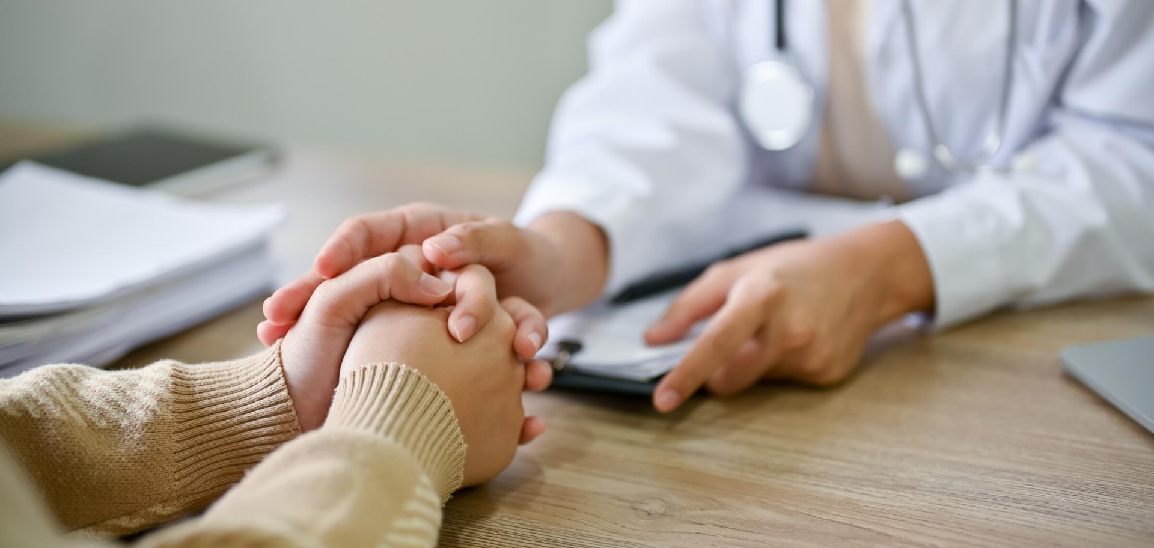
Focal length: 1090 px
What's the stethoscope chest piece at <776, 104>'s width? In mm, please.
51 mm.
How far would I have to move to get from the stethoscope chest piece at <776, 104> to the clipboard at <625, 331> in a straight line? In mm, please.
234 mm.
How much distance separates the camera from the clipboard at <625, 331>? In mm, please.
619 mm.
